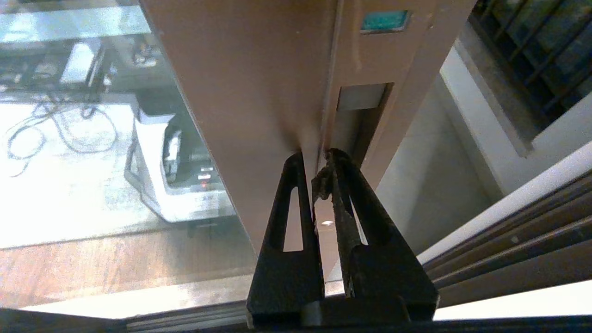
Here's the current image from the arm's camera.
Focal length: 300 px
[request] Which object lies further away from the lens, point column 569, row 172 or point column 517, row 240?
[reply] point column 517, row 240
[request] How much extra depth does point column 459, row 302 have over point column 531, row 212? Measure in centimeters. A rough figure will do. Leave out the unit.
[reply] 23
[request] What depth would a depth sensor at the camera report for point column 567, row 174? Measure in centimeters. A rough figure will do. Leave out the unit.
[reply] 40
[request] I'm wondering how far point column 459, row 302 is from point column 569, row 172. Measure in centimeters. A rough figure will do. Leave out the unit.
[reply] 42
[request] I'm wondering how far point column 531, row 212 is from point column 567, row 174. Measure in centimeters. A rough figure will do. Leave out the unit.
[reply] 8
